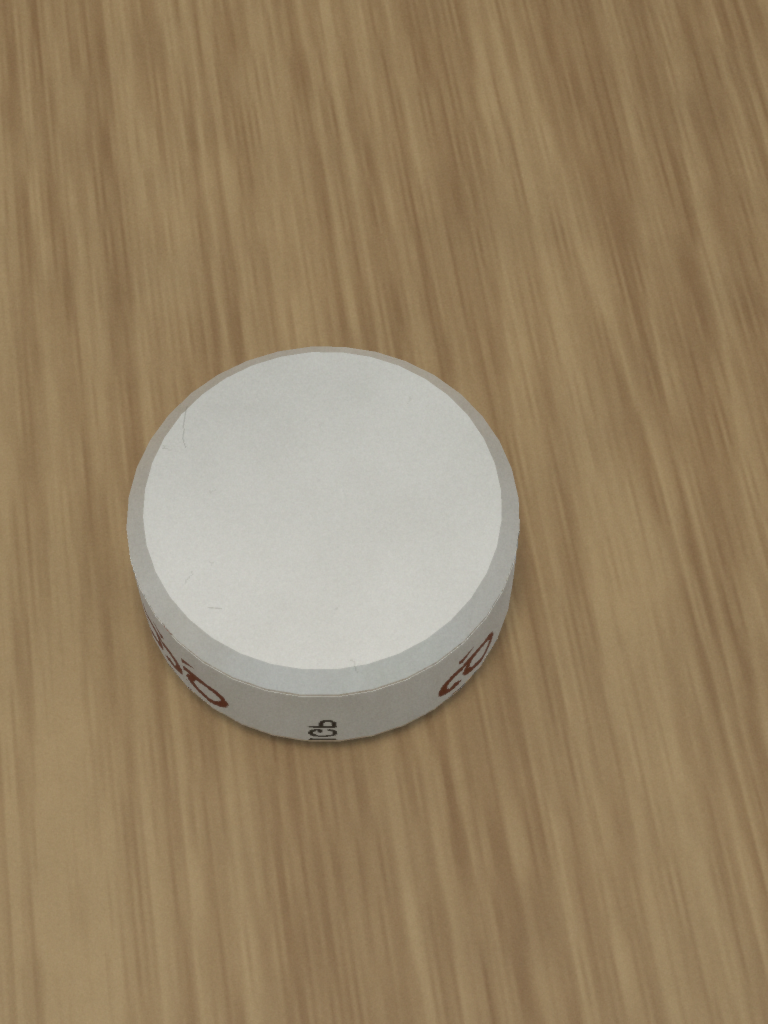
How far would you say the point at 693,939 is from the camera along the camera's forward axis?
40.5 cm

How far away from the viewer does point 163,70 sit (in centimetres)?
51.4

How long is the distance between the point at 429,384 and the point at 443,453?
0.058 feet

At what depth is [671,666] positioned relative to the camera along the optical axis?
434 mm

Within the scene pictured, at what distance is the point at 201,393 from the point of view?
42.7cm

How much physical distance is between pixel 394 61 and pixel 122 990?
0.834 ft

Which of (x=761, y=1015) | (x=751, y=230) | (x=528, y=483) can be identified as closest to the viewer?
(x=761, y=1015)

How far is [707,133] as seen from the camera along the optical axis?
0.504m

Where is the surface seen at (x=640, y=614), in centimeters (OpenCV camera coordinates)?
(5.9, 2.3, 44.0)

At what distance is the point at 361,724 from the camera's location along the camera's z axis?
415 mm

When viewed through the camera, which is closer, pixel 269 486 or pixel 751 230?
pixel 269 486

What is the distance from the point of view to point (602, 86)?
1.676ft

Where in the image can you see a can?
(324, 542)

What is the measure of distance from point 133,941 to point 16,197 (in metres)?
0.197

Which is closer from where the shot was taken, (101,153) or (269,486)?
(269,486)

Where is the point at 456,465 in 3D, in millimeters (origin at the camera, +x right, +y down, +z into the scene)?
(16, -10, 418)

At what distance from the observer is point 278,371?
429 millimetres

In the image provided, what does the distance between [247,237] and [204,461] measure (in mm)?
91
